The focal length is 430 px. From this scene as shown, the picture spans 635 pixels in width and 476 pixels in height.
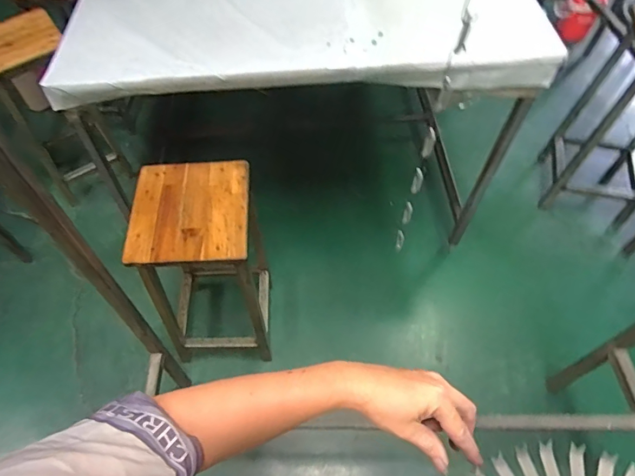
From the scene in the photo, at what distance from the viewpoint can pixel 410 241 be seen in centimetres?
167.0

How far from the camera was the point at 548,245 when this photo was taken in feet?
5.749

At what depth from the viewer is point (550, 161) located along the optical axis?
6.345 feet

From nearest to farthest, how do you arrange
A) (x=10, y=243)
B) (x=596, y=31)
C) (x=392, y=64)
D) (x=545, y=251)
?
(x=392, y=64)
(x=10, y=243)
(x=545, y=251)
(x=596, y=31)

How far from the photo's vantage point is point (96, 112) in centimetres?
173.6

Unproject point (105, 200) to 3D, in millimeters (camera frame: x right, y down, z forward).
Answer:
(-867, -149, 1674)

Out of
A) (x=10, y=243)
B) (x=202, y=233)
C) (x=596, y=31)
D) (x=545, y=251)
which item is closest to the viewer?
(x=202, y=233)

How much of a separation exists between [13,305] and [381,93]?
1.603m

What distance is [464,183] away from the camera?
2.097 meters

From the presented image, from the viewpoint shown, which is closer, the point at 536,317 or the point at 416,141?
the point at 536,317

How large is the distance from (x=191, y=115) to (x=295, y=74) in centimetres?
90.1

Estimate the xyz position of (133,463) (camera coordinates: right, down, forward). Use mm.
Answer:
(-126, 154, 265)

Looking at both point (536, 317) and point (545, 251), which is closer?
point (536, 317)

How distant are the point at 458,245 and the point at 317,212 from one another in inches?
21.74

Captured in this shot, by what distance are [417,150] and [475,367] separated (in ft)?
2.926

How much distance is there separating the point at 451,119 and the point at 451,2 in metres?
0.896

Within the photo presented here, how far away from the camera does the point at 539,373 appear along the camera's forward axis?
1.391 m

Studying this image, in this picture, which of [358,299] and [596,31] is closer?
[358,299]

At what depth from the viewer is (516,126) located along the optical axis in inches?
48.77

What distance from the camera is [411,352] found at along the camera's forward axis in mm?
1441

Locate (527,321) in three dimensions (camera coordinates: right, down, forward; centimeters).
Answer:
(71.1, 29.5, 153.0)

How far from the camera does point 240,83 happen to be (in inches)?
41.14

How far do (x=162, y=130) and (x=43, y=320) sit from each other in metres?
0.901
